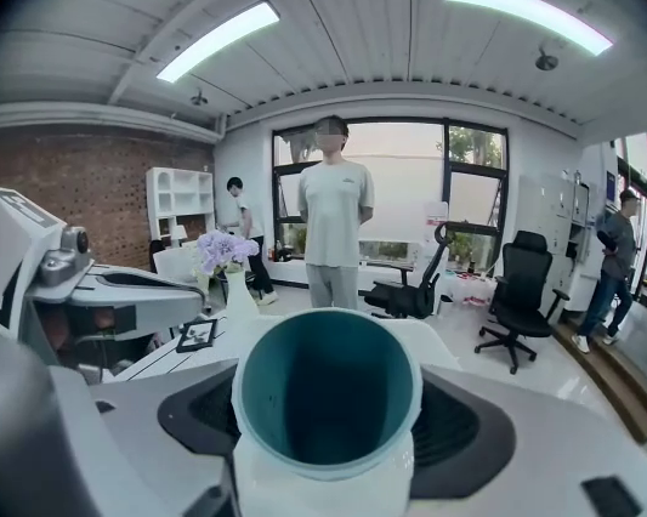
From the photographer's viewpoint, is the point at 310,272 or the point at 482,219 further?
the point at 482,219

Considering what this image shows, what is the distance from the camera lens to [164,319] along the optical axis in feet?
0.366

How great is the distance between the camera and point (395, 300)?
1.365m

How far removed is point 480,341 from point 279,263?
2.852 meters

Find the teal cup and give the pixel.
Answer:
(325, 391)

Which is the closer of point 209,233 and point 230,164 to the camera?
point 209,233

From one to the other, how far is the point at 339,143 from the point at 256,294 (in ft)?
7.598

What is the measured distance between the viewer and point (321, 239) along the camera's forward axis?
1134 millimetres

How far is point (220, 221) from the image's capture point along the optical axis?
3134 millimetres

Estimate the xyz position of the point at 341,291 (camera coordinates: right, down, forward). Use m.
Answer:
(0.121, 0.222, 1.198)

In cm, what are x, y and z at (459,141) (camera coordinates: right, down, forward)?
(178.9, -162.2, 189.7)

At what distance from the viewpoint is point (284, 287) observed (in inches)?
116.47

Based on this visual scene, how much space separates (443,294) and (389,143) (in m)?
2.168

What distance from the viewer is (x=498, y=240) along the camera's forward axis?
6.460 ft

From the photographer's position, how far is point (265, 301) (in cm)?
238.9

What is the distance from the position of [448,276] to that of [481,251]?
2.578 feet

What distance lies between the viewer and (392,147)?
7.465 feet

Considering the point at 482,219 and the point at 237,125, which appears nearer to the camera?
the point at 482,219
